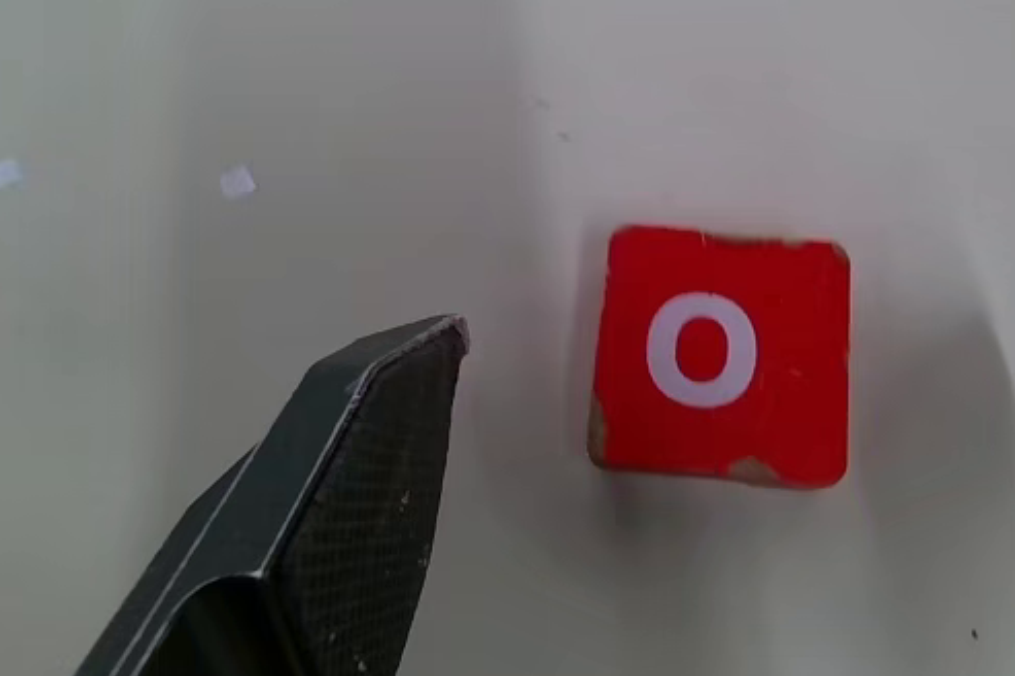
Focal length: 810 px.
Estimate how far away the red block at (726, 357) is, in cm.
10.5
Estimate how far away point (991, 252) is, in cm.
11.7
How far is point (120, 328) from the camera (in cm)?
11.4
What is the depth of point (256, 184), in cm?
12.2
